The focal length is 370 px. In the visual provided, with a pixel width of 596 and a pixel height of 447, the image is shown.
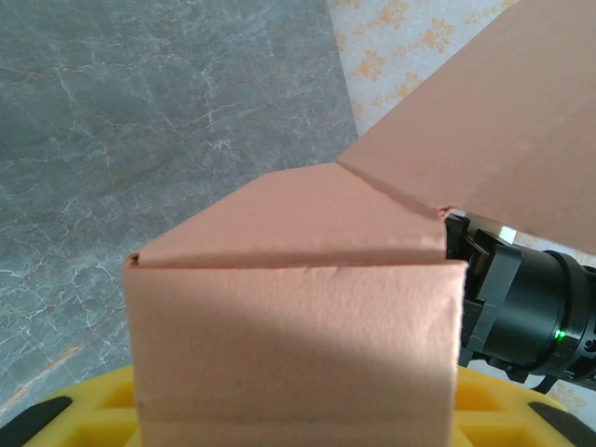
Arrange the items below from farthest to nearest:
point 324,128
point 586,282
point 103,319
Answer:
point 324,128 → point 103,319 → point 586,282

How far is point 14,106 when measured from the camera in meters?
0.232

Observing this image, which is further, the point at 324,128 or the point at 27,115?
the point at 324,128

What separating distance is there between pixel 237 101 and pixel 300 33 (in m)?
0.227

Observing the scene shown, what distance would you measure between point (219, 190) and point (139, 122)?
0.097 metres

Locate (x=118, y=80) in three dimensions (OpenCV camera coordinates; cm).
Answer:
(-14.2, -11.7, 29.5)

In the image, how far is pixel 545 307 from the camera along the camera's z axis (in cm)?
15.6

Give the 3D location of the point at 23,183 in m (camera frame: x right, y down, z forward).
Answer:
(-0.170, -0.026, 0.229)

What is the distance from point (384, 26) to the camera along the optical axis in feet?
2.195

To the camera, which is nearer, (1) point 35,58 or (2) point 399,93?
(1) point 35,58

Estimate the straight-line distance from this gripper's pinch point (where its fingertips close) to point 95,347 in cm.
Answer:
20.9

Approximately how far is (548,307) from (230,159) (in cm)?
30.7

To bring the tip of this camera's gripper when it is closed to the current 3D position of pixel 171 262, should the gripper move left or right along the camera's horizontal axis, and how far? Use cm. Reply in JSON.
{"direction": "left", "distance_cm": 1.7}

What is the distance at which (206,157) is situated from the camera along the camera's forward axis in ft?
1.173

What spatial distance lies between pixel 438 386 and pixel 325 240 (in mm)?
23

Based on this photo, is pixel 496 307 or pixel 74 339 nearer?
pixel 496 307

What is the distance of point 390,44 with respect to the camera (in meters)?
0.665

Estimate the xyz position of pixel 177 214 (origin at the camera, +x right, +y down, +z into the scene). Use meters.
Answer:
(-0.101, -0.008, 0.319)

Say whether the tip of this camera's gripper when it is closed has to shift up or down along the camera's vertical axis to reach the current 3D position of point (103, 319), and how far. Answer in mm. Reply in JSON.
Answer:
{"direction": "down", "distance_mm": 32}

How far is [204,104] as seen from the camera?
36.9 centimetres

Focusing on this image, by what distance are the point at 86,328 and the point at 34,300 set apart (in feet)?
0.120

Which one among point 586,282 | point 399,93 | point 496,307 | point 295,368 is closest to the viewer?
point 295,368

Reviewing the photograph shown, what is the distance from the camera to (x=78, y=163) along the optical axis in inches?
10.18

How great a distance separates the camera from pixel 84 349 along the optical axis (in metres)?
0.240

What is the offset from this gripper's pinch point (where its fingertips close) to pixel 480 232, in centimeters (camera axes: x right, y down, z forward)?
(7.9, -3.1, 6.3)

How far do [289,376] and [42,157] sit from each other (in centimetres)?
26.2

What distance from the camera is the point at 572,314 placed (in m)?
0.157
